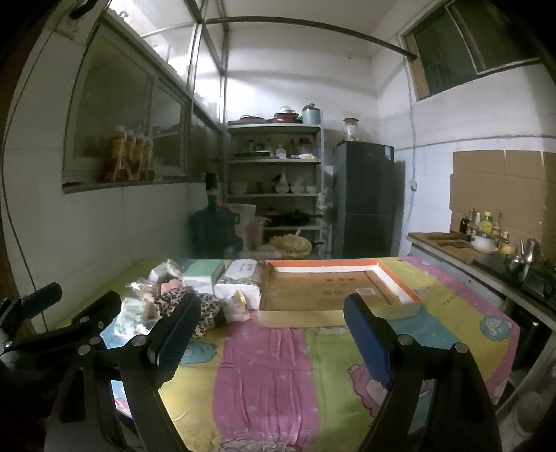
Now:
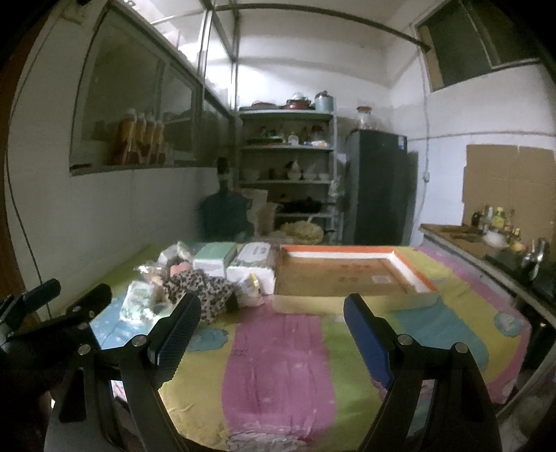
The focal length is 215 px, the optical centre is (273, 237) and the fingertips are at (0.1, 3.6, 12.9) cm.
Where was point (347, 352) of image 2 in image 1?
[329, 362]
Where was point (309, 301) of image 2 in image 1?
[294, 315]
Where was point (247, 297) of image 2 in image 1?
[234, 313]
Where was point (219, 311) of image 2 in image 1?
[207, 327]
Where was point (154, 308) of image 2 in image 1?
[147, 324]
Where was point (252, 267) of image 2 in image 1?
[238, 284]
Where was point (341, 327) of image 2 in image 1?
[324, 339]
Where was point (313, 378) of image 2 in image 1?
[297, 387]
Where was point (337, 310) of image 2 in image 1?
[321, 323]
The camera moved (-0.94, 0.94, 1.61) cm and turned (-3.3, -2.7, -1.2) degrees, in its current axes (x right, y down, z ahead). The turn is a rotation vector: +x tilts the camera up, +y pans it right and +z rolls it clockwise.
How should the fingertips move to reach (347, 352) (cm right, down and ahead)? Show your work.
Match in image 1: (329, 362)
Lens distortion: too large to triangulate
Estimated depth ≈ 23.4 cm
Right of the camera ≈ 9.4 cm
Down from the camera ≈ 14.7 cm
From the fingertips = (right, down, depth) − fingertips = (9.4, 14.7, 23.4) − (0.1, 3.6, 12.9) = (9.3, 11.1, 10.5) cm
Between the fingers? no
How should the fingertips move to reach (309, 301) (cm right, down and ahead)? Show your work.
Match in image 1: (294, 315)
Lens distortion: small
Corrected for the turn = (294, 315) rotated by (3.3, 2.7, 1.2) degrees = (302, 302)
Disparity in x = 302 − 309 = -7 px, too small to triangulate
Estimated depth ≈ 30.7 cm
Right of the camera ≈ 5.3 cm
Down from the camera ≈ 9.6 cm
From the fingertips = (right, down, depth) − fingertips = (5.3, 9.6, 30.7) − (0.1, 3.6, 12.9) = (5.2, 6.0, 17.8) cm
Between the fingers? no
